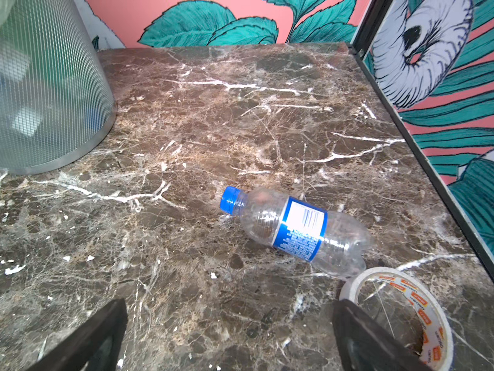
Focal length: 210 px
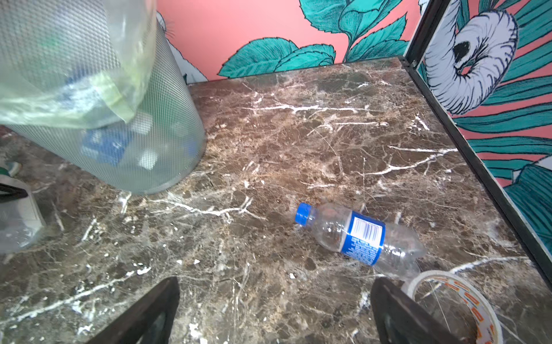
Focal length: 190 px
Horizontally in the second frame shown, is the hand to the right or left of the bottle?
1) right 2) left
2
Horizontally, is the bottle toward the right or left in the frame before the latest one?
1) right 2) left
1
